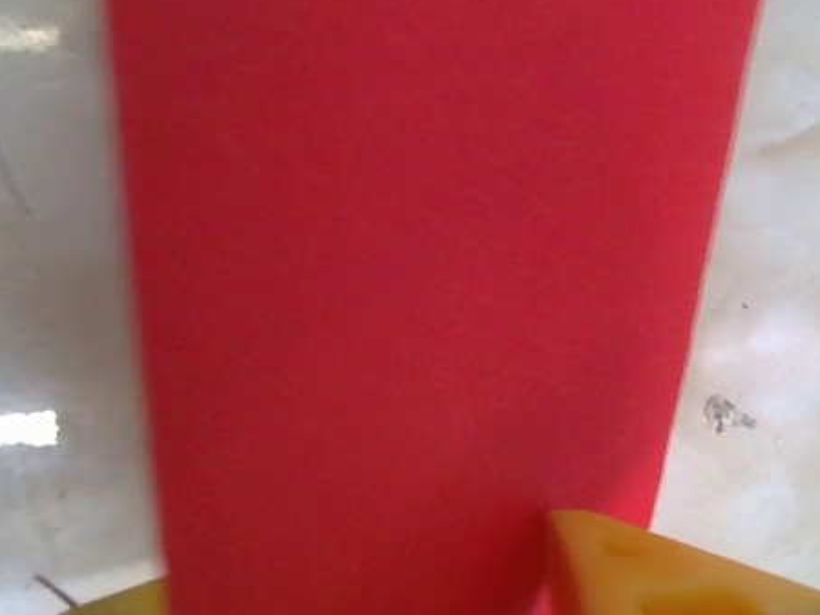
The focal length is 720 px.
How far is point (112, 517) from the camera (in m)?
0.09
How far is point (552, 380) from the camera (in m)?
0.10
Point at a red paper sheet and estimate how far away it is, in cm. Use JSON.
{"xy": [430, 73], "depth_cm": 8.1}
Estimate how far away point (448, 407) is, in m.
0.09
